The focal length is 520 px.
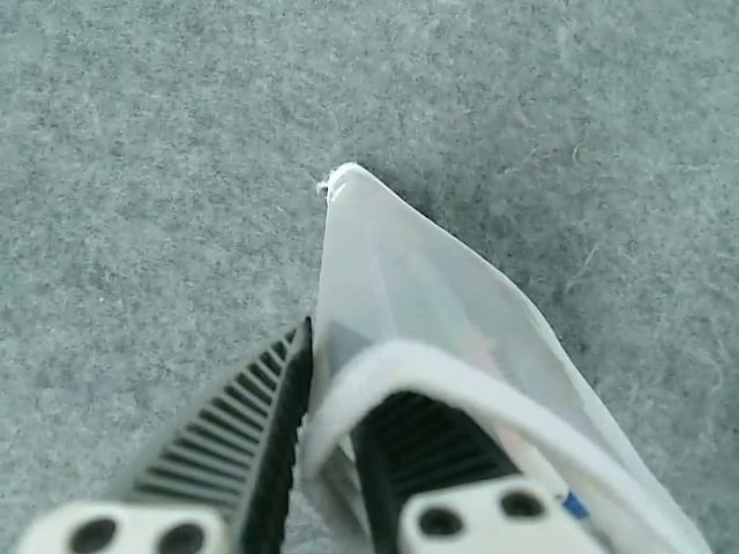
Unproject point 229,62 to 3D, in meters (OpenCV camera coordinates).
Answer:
(-0.079, -0.122, 0.295)

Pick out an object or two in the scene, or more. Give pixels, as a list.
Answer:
- translucent white pouch [428, 300]

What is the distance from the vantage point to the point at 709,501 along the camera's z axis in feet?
0.991

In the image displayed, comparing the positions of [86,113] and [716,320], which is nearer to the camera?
[86,113]

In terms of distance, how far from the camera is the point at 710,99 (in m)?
0.343

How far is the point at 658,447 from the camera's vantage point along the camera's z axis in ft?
0.987

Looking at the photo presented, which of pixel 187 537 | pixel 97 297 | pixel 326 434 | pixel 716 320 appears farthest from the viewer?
pixel 716 320

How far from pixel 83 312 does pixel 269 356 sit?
20.4cm

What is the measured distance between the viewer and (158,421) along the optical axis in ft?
0.904

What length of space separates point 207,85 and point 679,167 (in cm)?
29.3

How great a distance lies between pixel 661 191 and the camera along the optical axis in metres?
0.328

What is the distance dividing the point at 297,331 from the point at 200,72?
0.222 metres

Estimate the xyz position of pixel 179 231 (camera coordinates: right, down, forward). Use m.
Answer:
(-0.103, -0.026, 0.284)

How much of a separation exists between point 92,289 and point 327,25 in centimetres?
19.8

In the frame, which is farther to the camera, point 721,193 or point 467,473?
point 721,193

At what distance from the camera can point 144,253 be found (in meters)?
0.281

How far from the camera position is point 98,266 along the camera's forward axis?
0.277m

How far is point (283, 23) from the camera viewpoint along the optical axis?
302 mm
